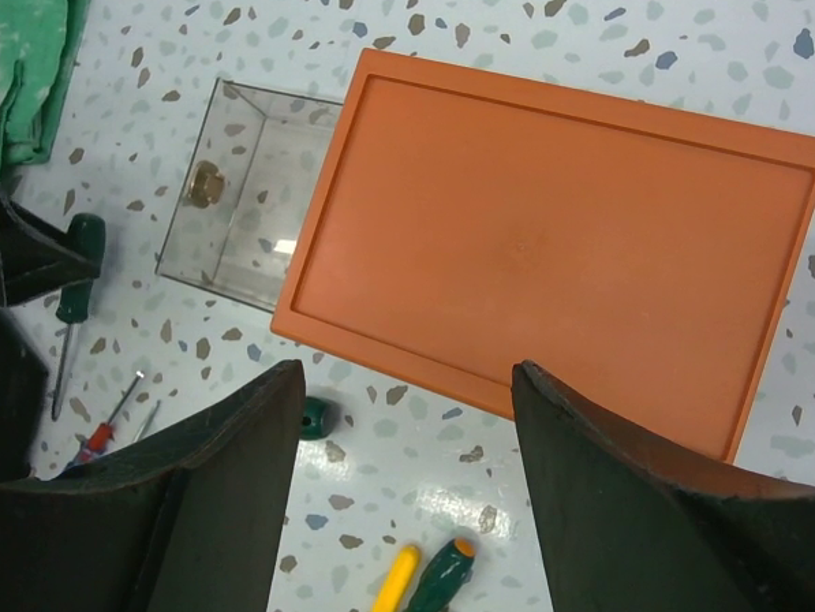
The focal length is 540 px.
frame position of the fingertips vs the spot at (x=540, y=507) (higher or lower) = higher
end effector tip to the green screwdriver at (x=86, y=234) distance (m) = 0.42
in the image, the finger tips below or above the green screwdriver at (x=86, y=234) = below
